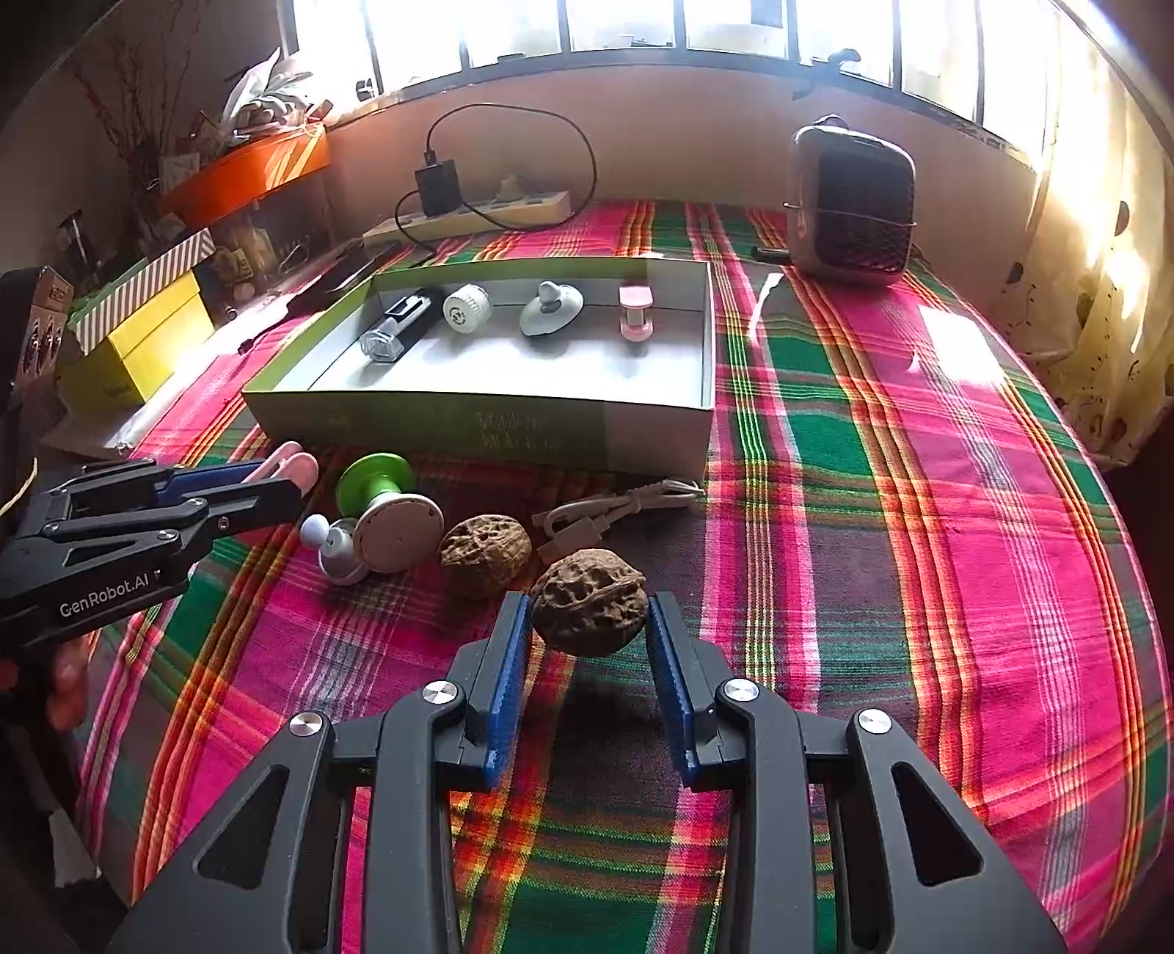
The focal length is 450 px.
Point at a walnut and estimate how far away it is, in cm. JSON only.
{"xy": [588, 604], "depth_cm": 10.8}
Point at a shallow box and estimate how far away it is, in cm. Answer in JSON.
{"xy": [654, 415], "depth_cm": 15.2}
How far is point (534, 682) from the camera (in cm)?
12.7
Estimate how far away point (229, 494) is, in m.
0.129
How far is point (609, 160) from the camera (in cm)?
46.1
